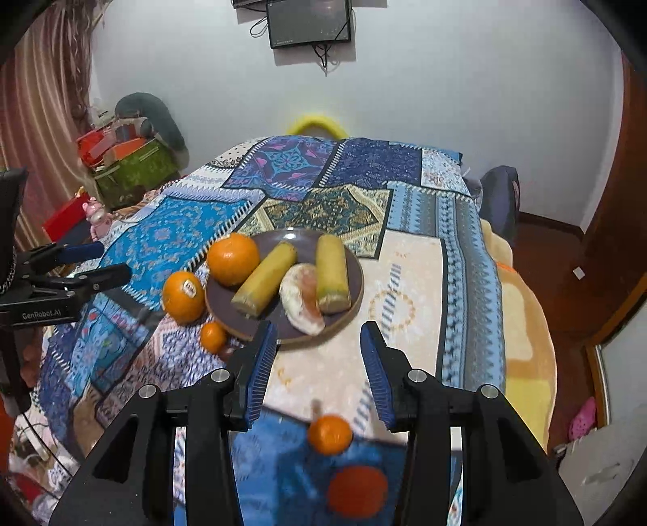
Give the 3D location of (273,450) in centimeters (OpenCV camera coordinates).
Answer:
(-3.8, 16.1, 17.6)

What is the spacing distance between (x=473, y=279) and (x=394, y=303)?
0.392ft

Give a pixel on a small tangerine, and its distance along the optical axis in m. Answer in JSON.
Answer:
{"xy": [212, 336], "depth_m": 0.240}

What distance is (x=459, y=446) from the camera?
15.7 centimetres

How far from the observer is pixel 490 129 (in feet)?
3.12

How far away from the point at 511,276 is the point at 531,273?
1.16 metres

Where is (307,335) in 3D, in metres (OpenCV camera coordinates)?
(-0.008, 0.065, 0.237)

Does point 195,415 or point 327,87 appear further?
point 327,87

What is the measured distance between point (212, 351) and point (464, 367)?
0.881 ft

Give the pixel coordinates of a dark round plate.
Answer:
[353,278]

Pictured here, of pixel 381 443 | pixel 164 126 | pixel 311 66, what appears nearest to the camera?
pixel 381 443

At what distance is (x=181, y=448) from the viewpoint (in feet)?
0.55

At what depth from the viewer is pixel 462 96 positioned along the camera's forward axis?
34.63 inches

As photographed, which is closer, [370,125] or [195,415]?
[195,415]

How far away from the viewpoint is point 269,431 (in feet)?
0.62

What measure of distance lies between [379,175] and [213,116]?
1276 millimetres

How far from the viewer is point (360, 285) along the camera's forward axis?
11.21 inches

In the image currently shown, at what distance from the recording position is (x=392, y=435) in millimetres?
181

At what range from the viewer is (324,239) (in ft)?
1.05
